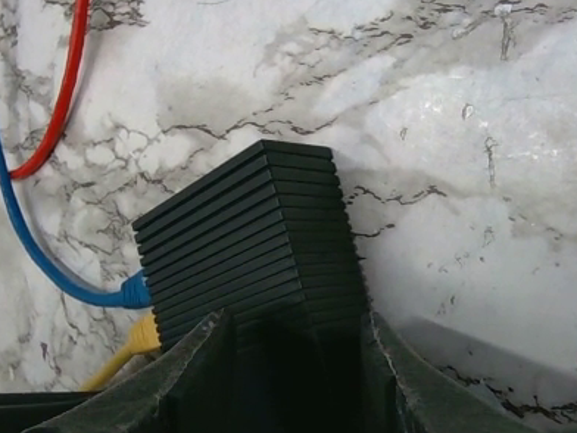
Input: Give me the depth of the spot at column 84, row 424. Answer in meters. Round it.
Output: 0.08
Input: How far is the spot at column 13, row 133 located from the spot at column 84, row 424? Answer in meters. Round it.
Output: 0.28
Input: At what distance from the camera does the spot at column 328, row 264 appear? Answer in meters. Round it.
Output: 0.15
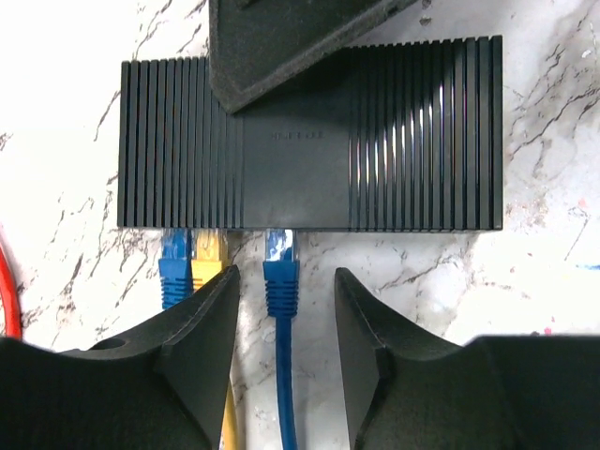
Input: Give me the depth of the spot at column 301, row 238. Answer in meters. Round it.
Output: 0.16
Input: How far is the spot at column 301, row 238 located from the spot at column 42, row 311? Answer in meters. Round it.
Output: 0.13
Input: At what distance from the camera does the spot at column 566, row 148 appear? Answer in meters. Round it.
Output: 0.14
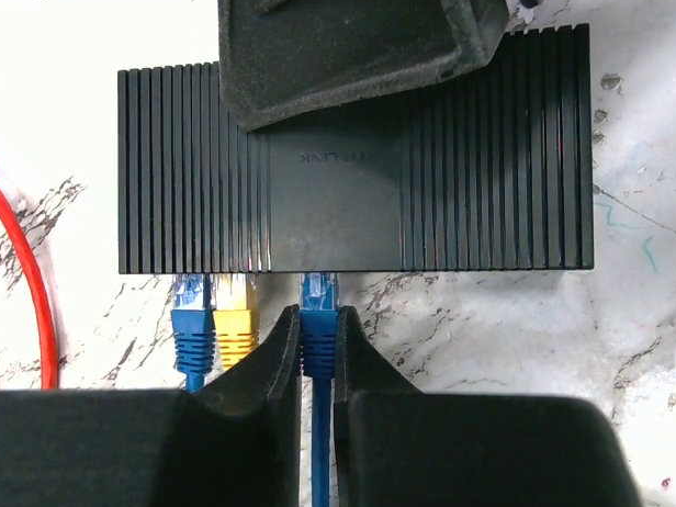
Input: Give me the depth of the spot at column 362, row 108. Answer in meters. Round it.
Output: 0.12
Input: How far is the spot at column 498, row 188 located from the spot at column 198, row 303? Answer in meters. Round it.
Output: 0.10
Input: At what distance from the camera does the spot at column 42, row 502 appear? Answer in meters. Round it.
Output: 0.03
